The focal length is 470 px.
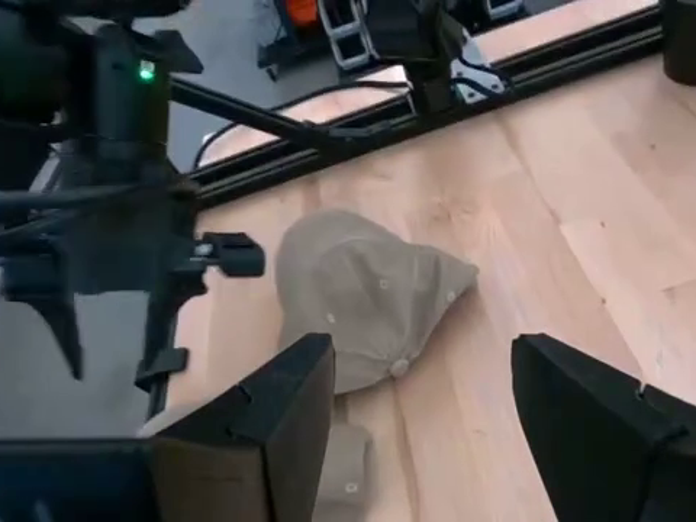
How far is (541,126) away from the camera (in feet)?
1.795

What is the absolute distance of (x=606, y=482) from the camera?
0.067 metres

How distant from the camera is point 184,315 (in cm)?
54.9

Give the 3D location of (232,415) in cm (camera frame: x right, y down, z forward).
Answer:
(-1.6, 2.1, 6.5)

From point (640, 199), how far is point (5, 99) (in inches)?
19.27

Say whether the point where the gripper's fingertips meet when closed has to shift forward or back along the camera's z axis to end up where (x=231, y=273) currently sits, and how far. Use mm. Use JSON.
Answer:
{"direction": "forward", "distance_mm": 208}

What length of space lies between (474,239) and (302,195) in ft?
0.806

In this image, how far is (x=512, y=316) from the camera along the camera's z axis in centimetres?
40.6

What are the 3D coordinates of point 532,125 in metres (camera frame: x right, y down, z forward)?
(0.224, -0.164, 0.554)

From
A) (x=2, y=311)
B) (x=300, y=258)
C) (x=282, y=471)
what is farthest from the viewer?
(x=2, y=311)

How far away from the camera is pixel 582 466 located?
0.073 metres

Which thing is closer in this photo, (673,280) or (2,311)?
(673,280)

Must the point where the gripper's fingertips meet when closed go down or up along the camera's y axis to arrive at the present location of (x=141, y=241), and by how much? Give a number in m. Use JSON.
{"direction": "up", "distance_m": 0.030}

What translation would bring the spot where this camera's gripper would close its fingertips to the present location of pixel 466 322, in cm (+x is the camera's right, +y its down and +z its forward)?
(9.0, 3.6, 30.9)

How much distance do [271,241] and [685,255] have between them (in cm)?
42.9

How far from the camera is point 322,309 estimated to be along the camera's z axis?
0.401 metres

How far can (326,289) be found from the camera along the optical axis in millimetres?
411

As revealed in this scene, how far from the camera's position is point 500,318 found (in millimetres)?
409

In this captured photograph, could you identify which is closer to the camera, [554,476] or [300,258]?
[554,476]

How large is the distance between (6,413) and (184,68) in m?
1.969

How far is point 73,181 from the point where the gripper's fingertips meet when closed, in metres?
0.234

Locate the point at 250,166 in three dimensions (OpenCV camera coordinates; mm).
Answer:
(-136, -133, 667)

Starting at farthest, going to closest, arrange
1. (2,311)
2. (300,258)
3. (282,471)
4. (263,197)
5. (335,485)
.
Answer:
(2,311) > (263,197) > (300,258) > (335,485) > (282,471)

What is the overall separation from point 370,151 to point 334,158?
0.049 metres

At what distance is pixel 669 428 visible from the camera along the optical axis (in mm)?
59

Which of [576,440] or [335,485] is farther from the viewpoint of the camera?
[335,485]

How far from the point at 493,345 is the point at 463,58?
0.399 m
